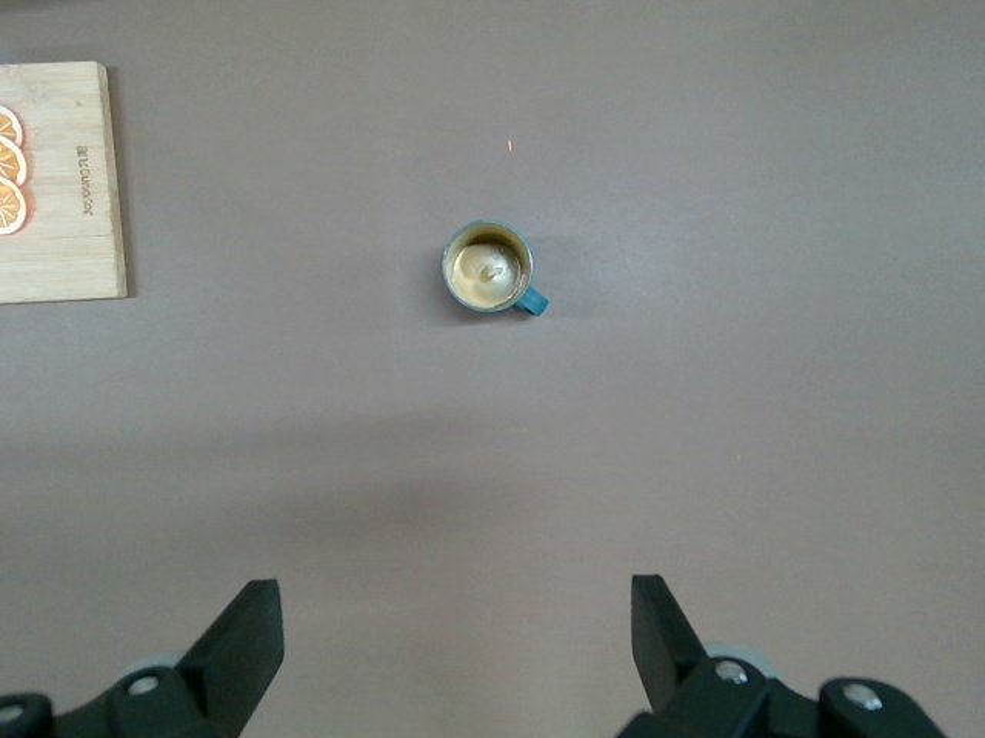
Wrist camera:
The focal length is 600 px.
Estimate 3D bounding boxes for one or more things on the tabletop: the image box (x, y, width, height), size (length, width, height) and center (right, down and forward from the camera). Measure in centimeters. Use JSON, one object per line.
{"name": "blue mug", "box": [442, 220, 106, 95], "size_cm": [10.3, 8.8, 4.9], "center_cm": [-0.2, -9.7, 60.5]}

